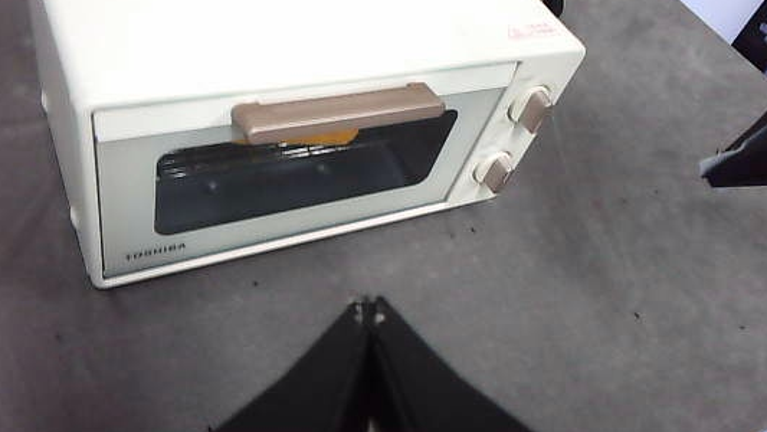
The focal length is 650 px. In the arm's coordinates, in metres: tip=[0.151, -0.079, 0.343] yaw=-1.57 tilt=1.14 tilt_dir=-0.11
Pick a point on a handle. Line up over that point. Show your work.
Handle: at (279, 121)
Where the gripper would land: below the picture
Gap right in the picture ~ -0.019 m
Gap up in the picture ~ 0.220 m
Picture right, in the arm's axes = (cos(yaw), sin(yaw)) = (cos(-1.57), sin(-1.57)) = (0.001, -1.000)
Picture up, in the arm's axes = (-sin(yaw), cos(yaw)) = (1.000, 0.001)
Move = gap right * picture right + gap up * picture up = -0.019 * (0.001, -1.000) + 0.220 * (1.000, 0.001) = (0.220, 0.019) m
Goal = tip + move = (0.151, -0.079) + (0.220, 0.019) = (0.371, -0.060) m
Distance to move = sqrt(0.220**2 + 0.019**2) = 0.221 m
Lined up before the move (within 0.02 m)? 0.221 >= 0.02, so no
